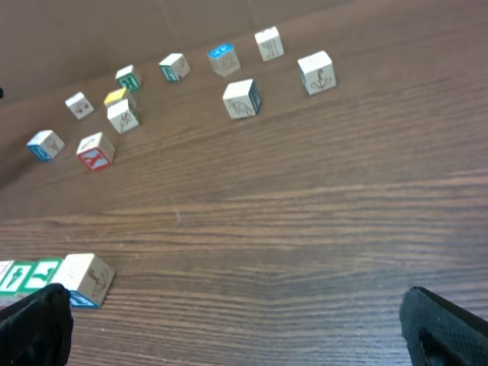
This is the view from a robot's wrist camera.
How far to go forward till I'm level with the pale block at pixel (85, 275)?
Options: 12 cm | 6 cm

12 cm

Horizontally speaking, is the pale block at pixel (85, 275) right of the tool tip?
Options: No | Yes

No

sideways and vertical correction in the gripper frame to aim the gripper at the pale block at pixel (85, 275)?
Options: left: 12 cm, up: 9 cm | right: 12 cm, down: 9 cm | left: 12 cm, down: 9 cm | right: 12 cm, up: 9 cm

left: 12 cm, down: 9 cm

